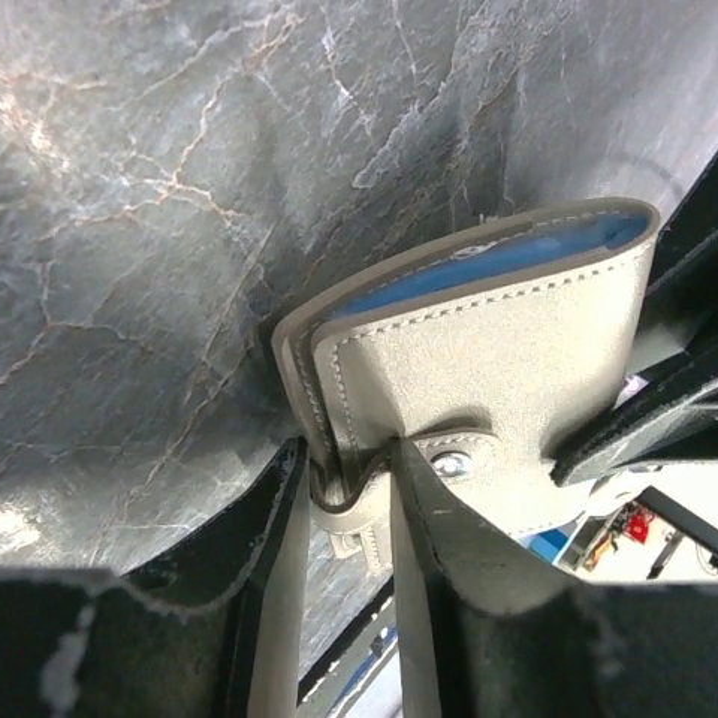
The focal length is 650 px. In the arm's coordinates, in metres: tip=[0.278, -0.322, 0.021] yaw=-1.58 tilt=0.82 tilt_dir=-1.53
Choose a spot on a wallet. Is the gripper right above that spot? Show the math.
Wallet: at (455, 352)
Where the gripper would land: (348, 441)
Gap right in the image: about 0.016 m
Gap up in the image: about 0.028 m
Image right, in the arm's axes = (cos(yaw), sin(yaw)) = (cos(-1.58), sin(-1.58)) = (-0.009, -1.000)
Image up, in the arm's axes = (-sin(yaw), cos(yaw)) = (1.000, -0.009)
Move = gap right * image right + gap up * image up = 0.016 * (-0.009, -1.000) + 0.028 * (1.000, -0.009) = (0.028, -0.016) m
New position = tip + move = (0.278, -0.322) + (0.028, -0.016) = (0.306, -0.338) m
Length of the move = sqrt(0.028^2 + (-0.016)^2) = 0.032 m
Lined up (within 0.02 m)? 0.032 >= 0.02, so no
